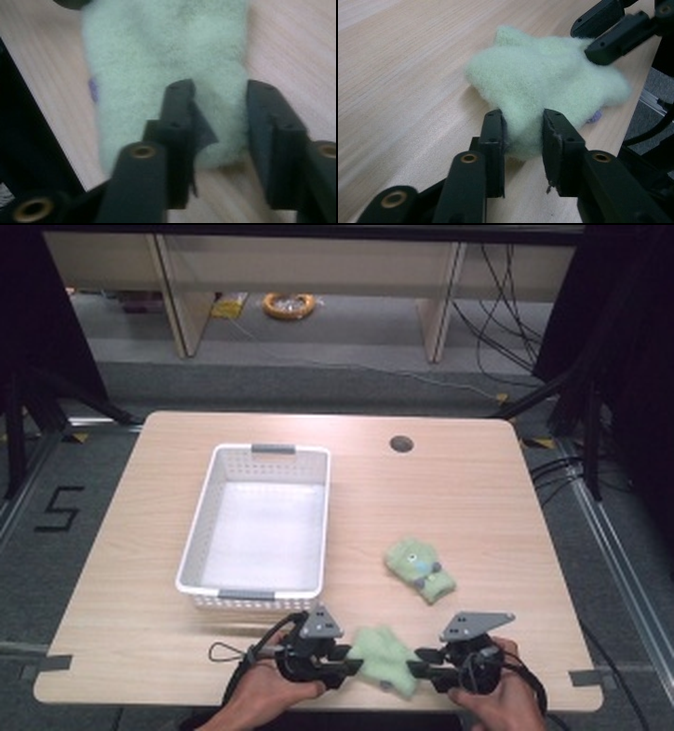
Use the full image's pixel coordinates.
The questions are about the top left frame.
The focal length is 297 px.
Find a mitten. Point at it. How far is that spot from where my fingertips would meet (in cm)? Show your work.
Where the fingertips would meet: at (214, 101), depth ≈ 11.2 cm
Mitten: at (169, 23), depth ≈ 9.9 cm
Ahead = object depth − fingertip depth = 9.9 − 11.2 = -1.3 cm
Right of the fingertips ≈ -1.6 cm
Down from the fingertips ≈ -2.7 cm
Straight-line distance = √(ahead² + right² + down²) = √((-1.3)² + (-1.6)² + (-2.7)²) = 3.4 cm
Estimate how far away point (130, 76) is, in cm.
9.8
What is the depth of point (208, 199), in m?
0.109
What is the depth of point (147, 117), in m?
0.091
